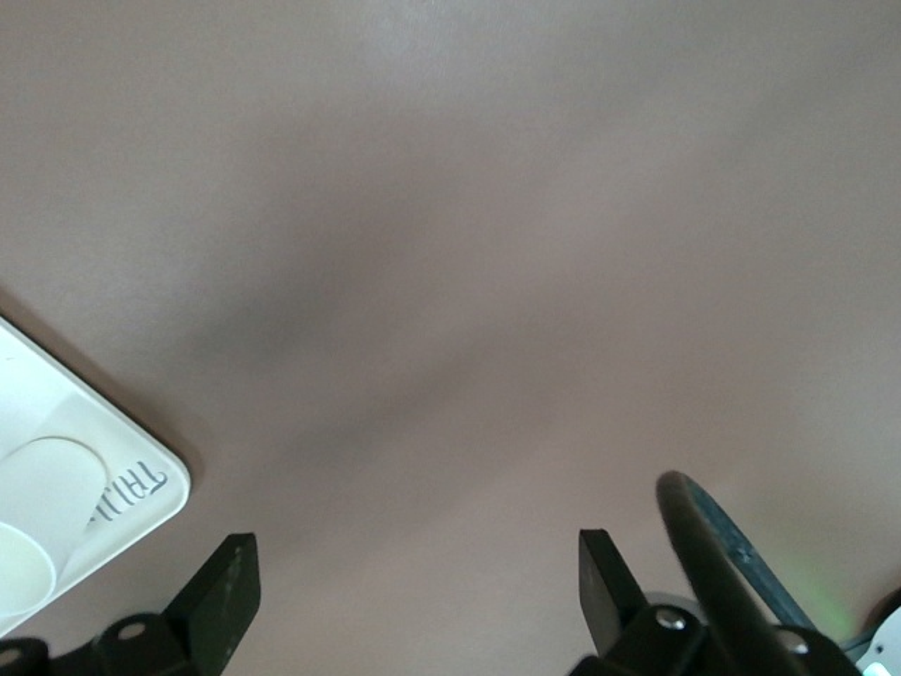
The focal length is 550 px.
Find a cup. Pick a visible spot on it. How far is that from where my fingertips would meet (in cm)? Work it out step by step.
Where the fingertips would meet: at (417, 538), depth ≈ 16.4 cm
Cup: at (54, 478), depth ≈ 32.6 cm
Ahead = object depth - fingertip depth = 32.6 - 16.4 = 16.2 cm
Right of the fingertips ≈ -23.0 cm
Down from the fingertips ≈ 2.4 cm
Total distance = sqrt(ahead^2 + right^2 + down^2) = sqrt(16.2^2 + (-23.0)^2 + 2.4^2) = 28.2 cm
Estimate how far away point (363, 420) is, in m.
0.371
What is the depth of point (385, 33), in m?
0.275
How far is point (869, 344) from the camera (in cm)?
37.8
